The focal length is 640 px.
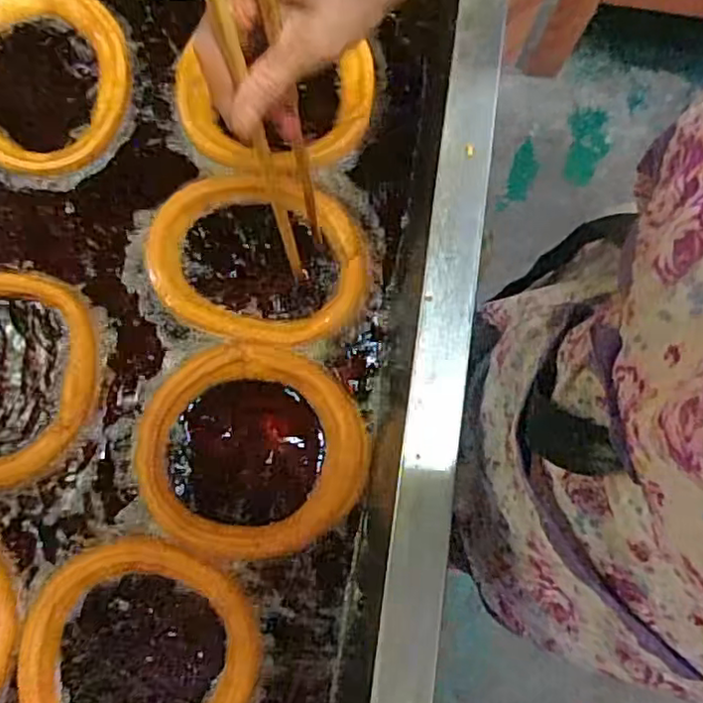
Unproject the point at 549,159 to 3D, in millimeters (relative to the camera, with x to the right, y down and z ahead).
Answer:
(435, -424, 1449)

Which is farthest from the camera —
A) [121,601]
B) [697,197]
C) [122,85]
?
[122,85]

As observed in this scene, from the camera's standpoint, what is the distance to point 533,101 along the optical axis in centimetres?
150.6

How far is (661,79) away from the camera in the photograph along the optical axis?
152.5 centimetres

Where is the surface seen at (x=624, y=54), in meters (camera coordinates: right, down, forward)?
(0.632, -0.692, 1.544)

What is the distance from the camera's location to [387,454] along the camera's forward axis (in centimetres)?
56.9

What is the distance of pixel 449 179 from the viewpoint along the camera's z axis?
0.521 m

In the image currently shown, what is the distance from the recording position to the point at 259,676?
1.712 feet

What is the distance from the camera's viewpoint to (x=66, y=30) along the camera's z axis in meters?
0.641

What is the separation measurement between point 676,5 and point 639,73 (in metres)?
0.282

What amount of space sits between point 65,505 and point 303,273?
299mm

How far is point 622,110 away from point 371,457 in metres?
1.284

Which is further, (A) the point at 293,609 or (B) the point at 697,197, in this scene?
(A) the point at 293,609

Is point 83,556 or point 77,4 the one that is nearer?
point 83,556

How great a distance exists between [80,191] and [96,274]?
0.084m

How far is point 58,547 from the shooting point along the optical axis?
1.765ft

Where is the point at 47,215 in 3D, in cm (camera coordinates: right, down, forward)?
(-29.2, -13.0, 59.6)

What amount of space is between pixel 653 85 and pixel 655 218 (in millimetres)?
1512

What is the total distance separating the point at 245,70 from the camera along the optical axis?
316mm

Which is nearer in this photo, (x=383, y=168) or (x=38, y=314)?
(x=38, y=314)

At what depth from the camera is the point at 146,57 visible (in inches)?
25.11

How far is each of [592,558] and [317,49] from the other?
12.81 inches

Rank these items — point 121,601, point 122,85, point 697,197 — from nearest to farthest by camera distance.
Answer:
1. point 697,197
2. point 121,601
3. point 122,85
